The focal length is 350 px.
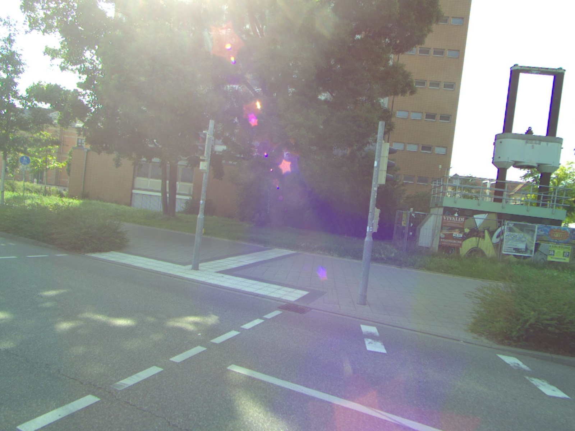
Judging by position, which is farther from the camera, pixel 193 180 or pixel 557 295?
pixel 193 180

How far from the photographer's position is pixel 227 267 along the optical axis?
9.33m

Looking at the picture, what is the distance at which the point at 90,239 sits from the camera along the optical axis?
945 cm

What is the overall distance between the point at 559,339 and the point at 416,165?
38.7 m

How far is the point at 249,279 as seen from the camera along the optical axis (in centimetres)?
809

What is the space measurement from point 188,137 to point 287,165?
4547 millimetres

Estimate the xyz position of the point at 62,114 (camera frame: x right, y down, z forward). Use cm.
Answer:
(-1204, -519, 1916)

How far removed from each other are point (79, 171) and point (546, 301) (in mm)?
36503

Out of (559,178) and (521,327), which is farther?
(559,178)

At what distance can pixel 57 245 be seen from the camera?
31.7 feet

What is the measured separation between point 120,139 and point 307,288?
15563mm

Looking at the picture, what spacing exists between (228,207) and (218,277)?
75.9 feet

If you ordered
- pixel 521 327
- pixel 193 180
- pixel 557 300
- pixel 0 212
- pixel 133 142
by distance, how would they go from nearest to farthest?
1. pixel 521 327
2. pixel 557 300
3. pixel 0 212
4. pixel 133 142
5. pixel 193 180

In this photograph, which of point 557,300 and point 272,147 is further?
point 272,147

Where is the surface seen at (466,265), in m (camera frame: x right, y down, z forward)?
(6.39, 1.74, 12.61)

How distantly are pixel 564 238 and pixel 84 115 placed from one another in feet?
77.5

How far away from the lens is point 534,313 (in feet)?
17.7

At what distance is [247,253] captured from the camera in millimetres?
11915

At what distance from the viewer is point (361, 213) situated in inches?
868

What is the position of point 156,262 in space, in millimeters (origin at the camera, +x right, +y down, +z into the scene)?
(-3313, 1149, 8957)

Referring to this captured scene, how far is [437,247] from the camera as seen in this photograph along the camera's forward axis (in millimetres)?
15304

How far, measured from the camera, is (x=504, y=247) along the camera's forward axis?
1365 centimetres

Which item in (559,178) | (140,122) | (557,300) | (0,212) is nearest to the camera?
(557,300)
